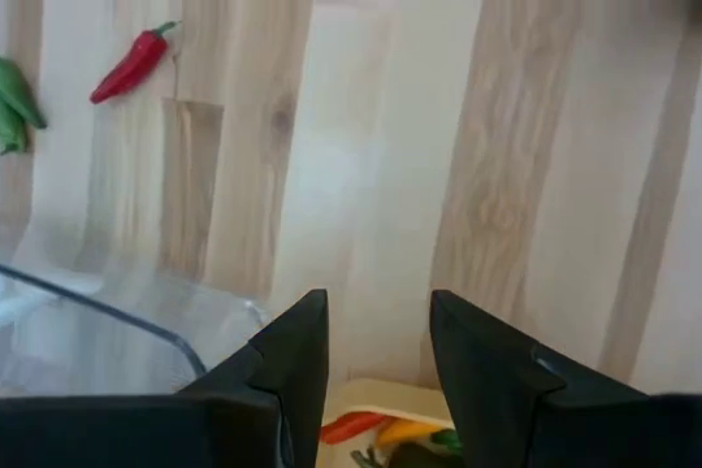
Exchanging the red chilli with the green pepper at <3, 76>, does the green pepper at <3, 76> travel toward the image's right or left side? right
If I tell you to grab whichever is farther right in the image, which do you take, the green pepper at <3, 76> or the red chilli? the red chilli
